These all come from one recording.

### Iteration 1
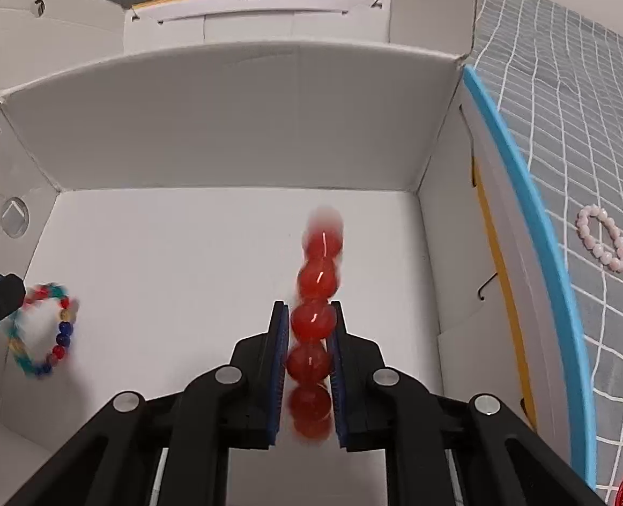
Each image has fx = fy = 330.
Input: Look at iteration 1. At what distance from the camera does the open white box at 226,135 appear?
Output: 203mm

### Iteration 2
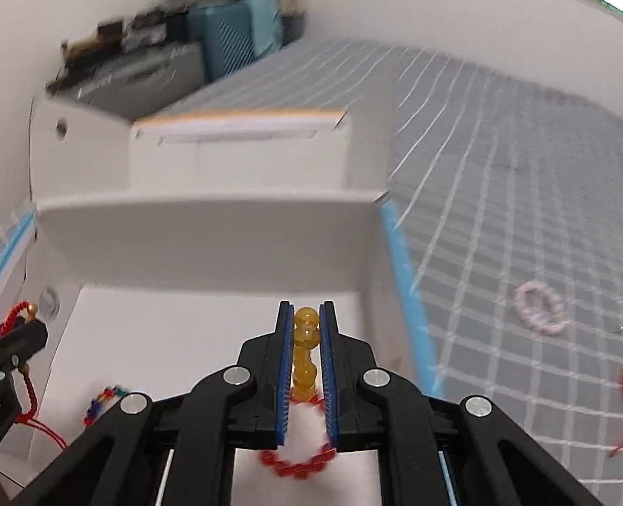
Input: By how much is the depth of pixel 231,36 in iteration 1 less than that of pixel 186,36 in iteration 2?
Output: 503mm

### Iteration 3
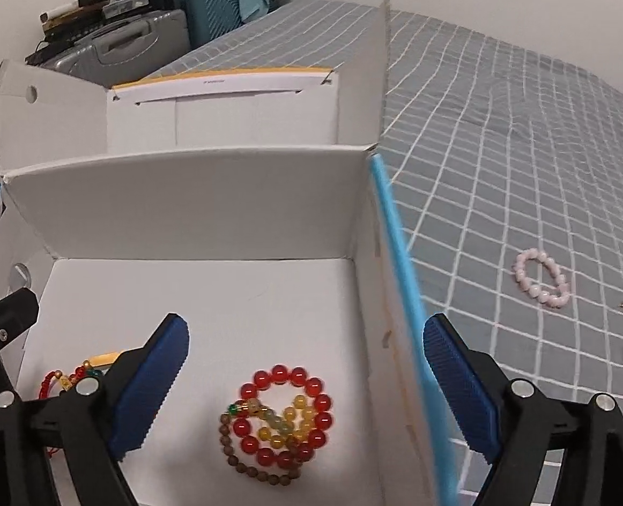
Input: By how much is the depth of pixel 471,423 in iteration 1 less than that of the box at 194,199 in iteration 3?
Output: 181mm
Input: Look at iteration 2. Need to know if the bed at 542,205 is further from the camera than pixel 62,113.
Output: yes
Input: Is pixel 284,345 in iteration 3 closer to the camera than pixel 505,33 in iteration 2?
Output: yes
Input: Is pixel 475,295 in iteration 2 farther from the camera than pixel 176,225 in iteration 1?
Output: yes
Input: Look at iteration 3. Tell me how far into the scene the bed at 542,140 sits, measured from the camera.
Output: 505mm
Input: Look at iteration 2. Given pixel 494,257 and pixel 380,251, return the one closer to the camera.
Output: pixel 380,251
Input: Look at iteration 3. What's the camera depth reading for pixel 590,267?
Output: 300mm
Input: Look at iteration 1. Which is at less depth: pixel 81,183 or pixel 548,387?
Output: pixel 548,387
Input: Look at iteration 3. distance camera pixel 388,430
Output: 177mm
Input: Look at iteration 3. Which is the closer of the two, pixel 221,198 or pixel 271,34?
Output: pixel 221,198
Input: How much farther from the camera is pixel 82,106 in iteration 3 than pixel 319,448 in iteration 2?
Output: 102mm
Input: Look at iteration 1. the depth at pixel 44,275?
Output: 206mm
